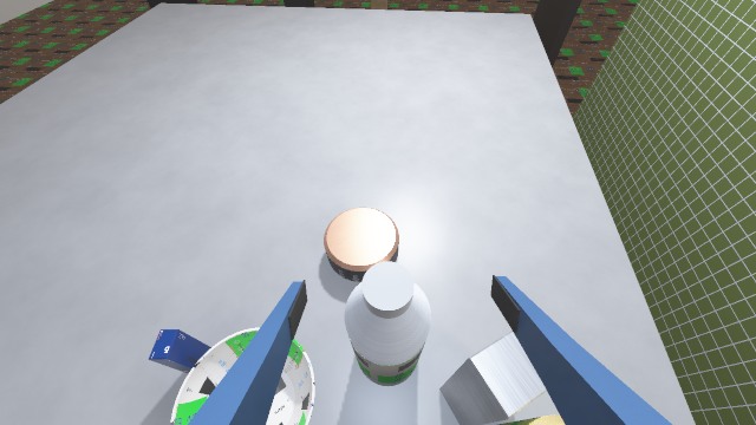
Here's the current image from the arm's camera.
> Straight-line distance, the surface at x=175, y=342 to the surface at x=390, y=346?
18 cm
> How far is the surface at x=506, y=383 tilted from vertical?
90°
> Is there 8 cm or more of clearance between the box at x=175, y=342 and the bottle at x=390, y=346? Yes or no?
Yes
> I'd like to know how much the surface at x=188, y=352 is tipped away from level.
90°
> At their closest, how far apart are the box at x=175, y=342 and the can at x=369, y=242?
14 cm
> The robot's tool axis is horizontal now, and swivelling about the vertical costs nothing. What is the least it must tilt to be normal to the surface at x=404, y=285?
90°
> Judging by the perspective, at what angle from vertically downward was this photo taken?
38°
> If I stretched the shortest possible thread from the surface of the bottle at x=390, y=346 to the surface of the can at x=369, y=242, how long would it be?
4 cm
